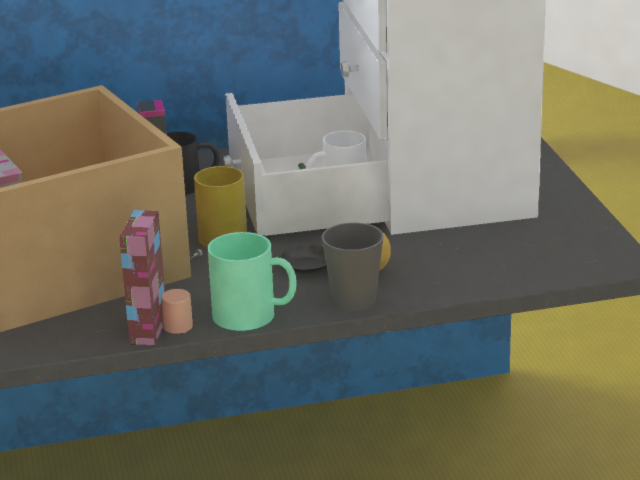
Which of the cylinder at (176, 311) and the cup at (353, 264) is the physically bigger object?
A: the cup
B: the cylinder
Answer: A
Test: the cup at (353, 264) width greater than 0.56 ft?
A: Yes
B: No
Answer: B
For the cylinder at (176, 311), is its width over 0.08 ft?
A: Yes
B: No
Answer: A
